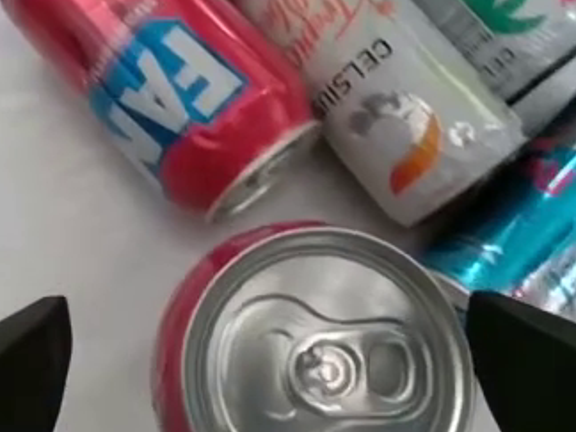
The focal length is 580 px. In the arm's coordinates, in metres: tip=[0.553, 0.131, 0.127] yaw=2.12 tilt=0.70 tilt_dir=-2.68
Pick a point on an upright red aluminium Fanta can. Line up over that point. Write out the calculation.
Upright red aluminium Fanta can: at (317, 379)
Spot straight below the gripper: (266, 332)
Gap right in the picture ≈ 0.010 m
Gap up in the picture ≈ -0.009 m
Picture right, in the arm's axes = (cos(yaw), sin(yaw)) = (cos(2.12), sin(2.12)) = (-0.522, 0.853)
Picture up, in the arm's axes = (-sin(yaw), cos(yaw)) = (-0.853, -0.522)
Move = gap right · picture right + gap up · picture up = 0.010 · (-0.522, 0.853) + (-0.009) · (-0.853, -0.522) = (0.002, 0.013) m
Target = tip + move = (0.553, 0.131) + (0.002, 0.013) = (0.555, 0.144) m
Distance to move = √(0.002² + 0.013²) = 0.013 m
Already lined up (within 0.02 m)? 0.013 < 0.02, so yes
